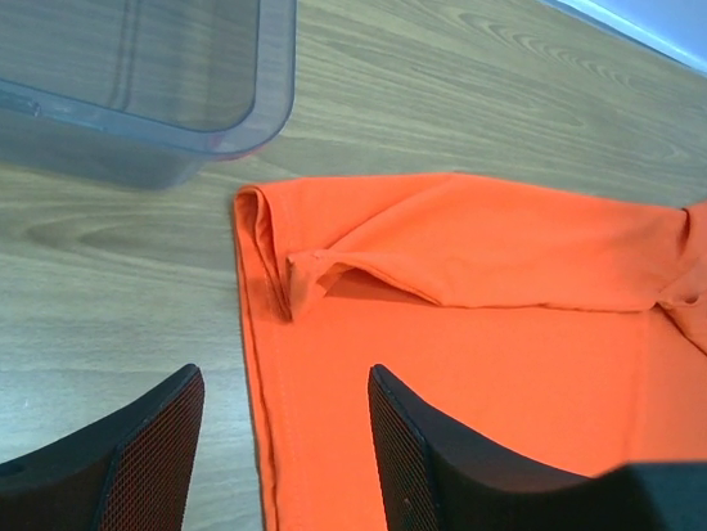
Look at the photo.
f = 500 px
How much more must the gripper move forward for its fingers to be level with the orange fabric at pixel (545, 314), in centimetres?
Around 15.6 cm
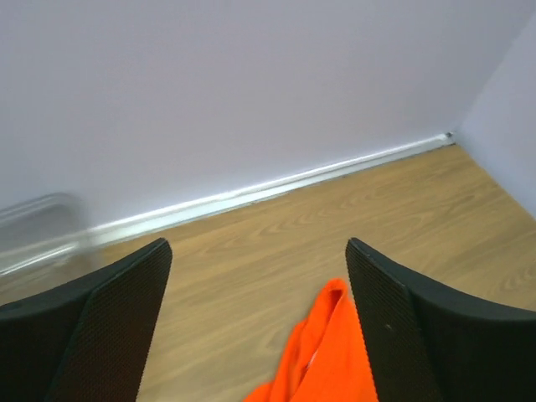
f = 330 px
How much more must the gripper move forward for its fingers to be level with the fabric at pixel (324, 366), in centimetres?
Around 2.1 cm
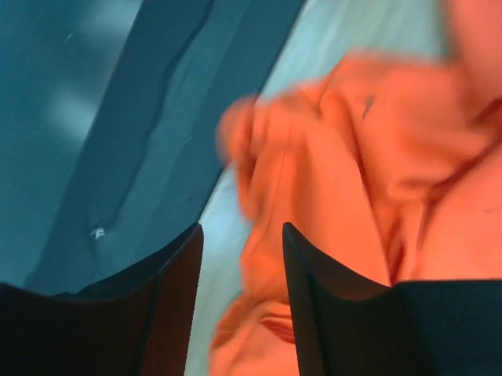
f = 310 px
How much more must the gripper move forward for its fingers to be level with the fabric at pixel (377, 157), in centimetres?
Around 6.6 cm
